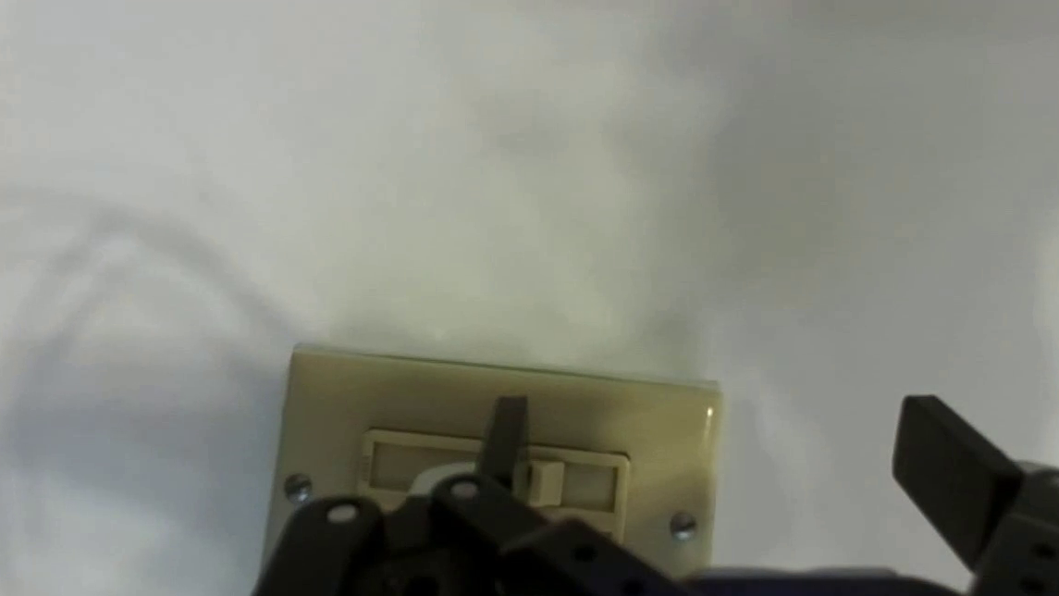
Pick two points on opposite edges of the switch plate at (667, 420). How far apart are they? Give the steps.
True span ≈ 11.4 cm
Edges: (277, 453), (714, 493)
Apparent span = √((714 - 277)² + (493 - 453)²) = 439 px
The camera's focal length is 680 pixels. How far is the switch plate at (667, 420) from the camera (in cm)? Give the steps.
Distance = focal length · true span / apparent span = 680 · 11.4 / 439 = 17.7 cm
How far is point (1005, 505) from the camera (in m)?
0.121
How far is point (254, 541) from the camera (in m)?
0.209
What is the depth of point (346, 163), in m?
0.213
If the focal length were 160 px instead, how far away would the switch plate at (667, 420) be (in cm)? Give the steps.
Distance = focal length · true span / apparent span = 160 · 11.4 / 439 = 4.2 cm
